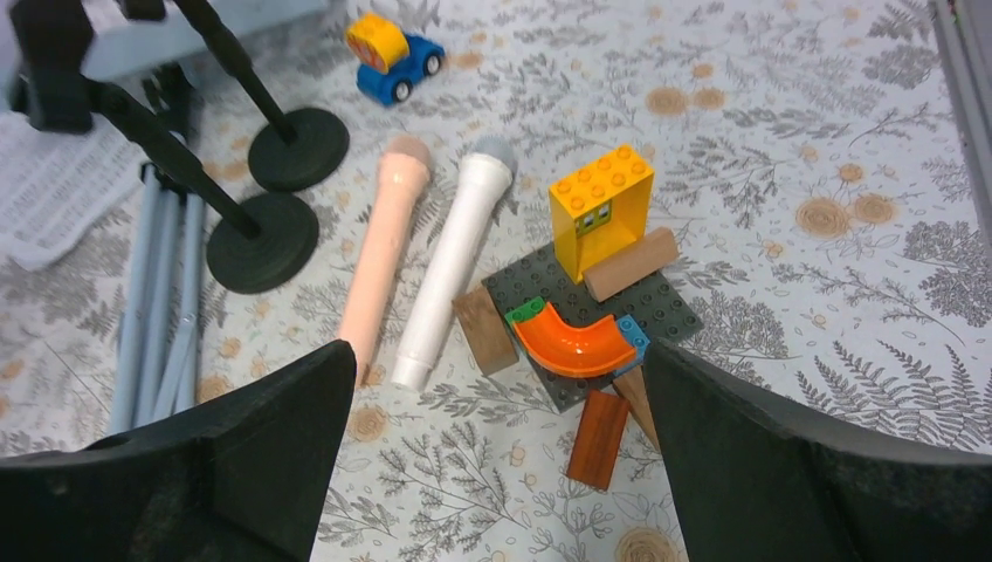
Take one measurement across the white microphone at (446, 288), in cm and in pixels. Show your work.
True size ≈ 22.8 cm
Edge pixels: (411, 388), (499, 137)
Size in pixels = √((499 - 411)² + (388 - 137)²) = 266 px
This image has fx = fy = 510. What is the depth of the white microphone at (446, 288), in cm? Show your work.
Depth = focal length · true size / size in pixels = 510 · 22.8 / 266 = 43.7 cm
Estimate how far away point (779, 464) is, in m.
0.08
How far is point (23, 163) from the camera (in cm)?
60.4
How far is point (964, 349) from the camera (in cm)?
35.2
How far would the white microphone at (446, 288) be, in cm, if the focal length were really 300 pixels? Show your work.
Depth = focal length · true size / size in pixels = 300 · 22.8 / 266 = 25.7 cm
